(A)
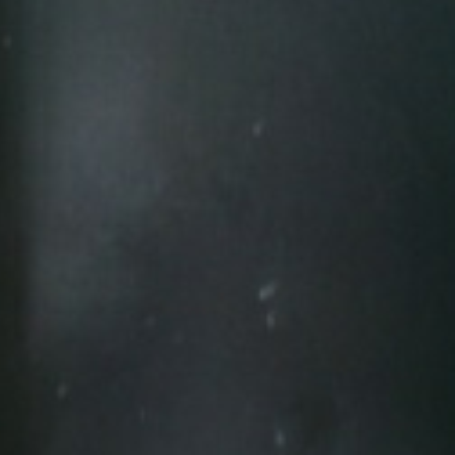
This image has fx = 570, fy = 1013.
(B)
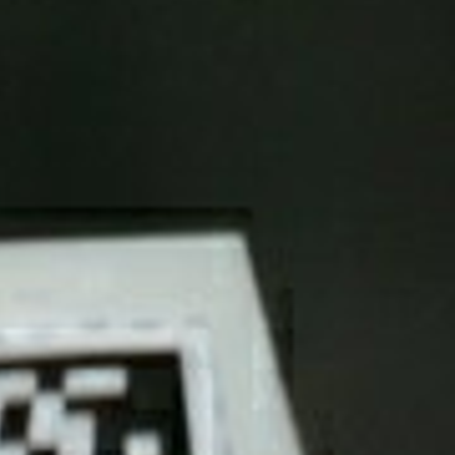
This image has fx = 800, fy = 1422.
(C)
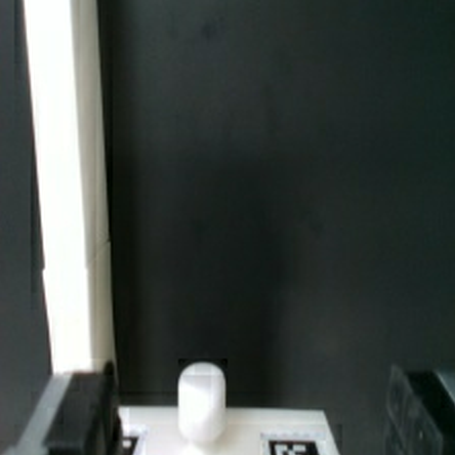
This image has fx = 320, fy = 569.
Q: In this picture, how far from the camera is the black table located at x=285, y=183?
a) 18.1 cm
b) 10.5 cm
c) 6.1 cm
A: a
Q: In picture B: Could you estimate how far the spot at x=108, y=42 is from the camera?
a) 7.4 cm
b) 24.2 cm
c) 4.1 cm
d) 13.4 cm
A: d
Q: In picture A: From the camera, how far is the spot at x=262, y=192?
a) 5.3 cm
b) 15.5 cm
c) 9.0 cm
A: c
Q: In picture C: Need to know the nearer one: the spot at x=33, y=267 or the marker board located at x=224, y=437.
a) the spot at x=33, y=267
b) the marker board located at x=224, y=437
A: b
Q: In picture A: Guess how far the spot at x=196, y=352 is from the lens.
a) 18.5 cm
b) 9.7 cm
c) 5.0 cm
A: b
